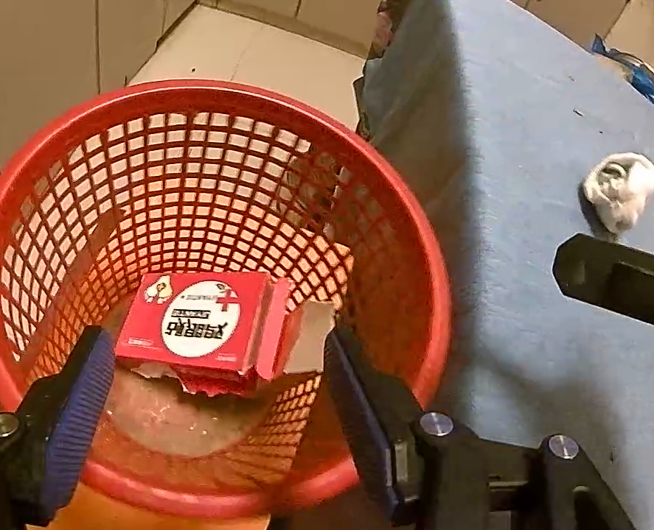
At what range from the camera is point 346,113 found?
4.637ft

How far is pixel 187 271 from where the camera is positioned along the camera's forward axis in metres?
0.327

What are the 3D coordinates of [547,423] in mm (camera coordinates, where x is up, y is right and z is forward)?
(-80, 114, 199)

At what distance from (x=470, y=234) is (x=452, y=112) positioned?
0.123m

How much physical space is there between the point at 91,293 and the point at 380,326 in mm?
183

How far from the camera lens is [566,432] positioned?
20.1cm

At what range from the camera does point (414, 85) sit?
0.438 meters

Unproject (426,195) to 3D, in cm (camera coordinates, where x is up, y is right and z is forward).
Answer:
(4.9, 7.4, 32.3)

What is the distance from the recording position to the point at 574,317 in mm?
242

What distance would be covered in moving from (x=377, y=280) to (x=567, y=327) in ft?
0.388

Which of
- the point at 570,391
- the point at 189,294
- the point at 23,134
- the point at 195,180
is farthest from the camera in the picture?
the point at 23,134

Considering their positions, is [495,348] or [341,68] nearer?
[495,348]

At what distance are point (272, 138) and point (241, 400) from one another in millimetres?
188

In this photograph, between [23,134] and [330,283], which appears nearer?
[330,283]

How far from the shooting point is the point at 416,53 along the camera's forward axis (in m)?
0.462

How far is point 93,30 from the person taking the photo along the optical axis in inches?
31.06

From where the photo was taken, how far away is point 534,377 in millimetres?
209

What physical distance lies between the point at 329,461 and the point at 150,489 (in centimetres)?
6.5

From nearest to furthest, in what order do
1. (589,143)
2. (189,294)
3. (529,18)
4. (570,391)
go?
(570,391)
(189,294)
(589,143)
(529,18)

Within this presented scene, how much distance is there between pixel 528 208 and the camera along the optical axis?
0.272 meters

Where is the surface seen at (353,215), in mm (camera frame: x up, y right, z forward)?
(27, 15, 251)

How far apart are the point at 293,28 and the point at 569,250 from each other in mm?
1672

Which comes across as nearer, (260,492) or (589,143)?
(260,492)
